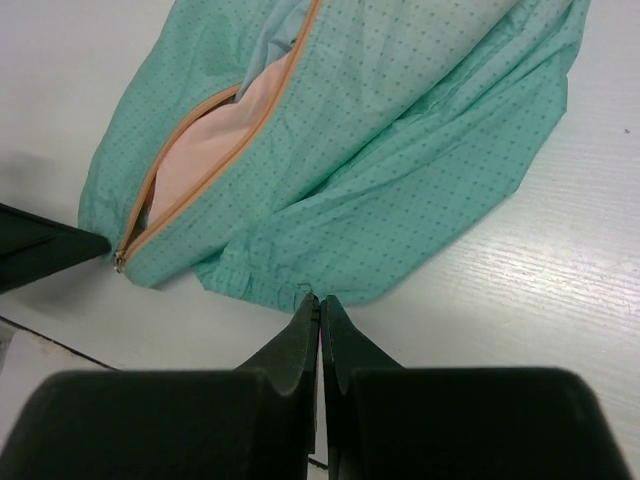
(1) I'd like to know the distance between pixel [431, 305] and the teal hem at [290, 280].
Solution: 8.7 cm
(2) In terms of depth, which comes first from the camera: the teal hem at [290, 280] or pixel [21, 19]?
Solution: the teal hem at [290, 280]
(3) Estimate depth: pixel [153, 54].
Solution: 31.4 cm
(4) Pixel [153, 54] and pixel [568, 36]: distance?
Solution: 28.5 cm
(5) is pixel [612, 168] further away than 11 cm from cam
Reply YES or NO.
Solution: YES
